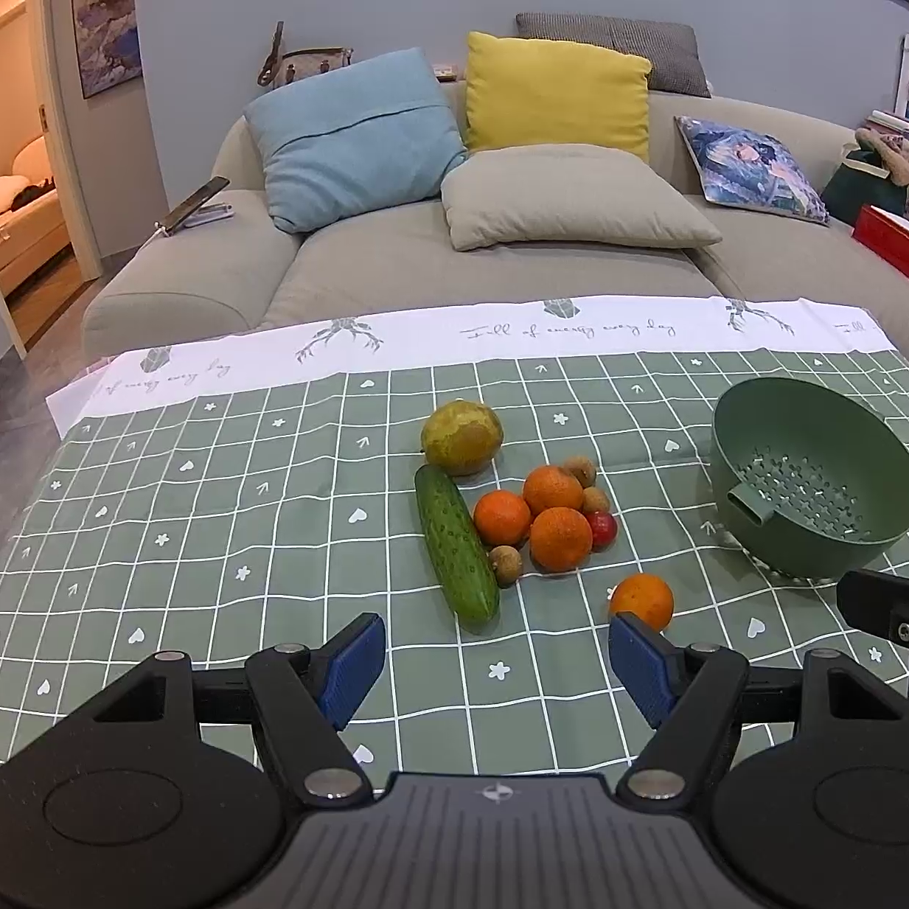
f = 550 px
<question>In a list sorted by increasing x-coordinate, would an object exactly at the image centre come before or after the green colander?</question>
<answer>before</answer>
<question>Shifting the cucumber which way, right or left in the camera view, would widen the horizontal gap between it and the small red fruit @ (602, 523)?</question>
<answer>left</answer>
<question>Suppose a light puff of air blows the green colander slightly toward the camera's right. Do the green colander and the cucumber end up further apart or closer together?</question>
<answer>further apart</answer>
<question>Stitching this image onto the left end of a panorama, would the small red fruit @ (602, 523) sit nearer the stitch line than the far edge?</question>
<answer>yes</answer>
